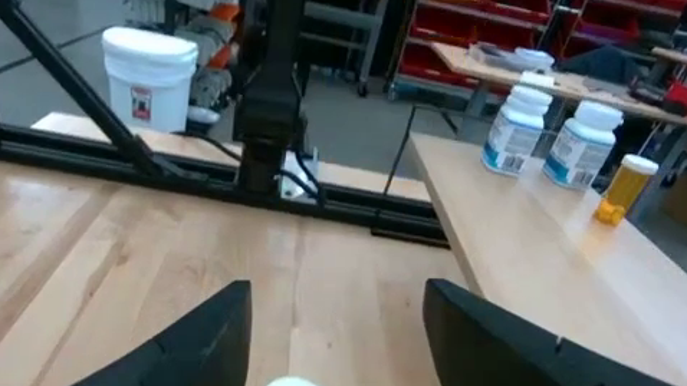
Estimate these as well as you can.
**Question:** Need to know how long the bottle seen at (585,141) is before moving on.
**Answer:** 8.6 centimetres, roughly.

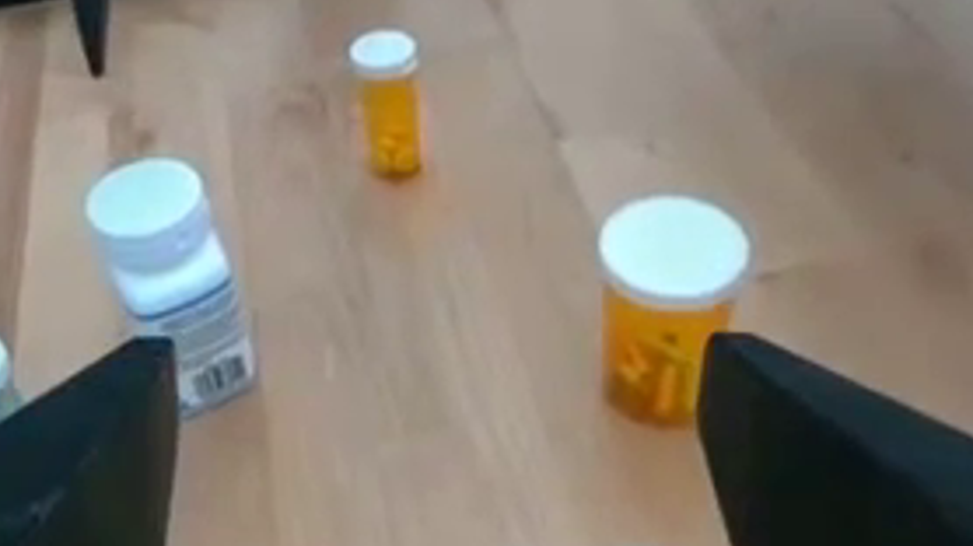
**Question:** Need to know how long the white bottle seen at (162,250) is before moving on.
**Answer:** 9.0 centimetres, roughly.

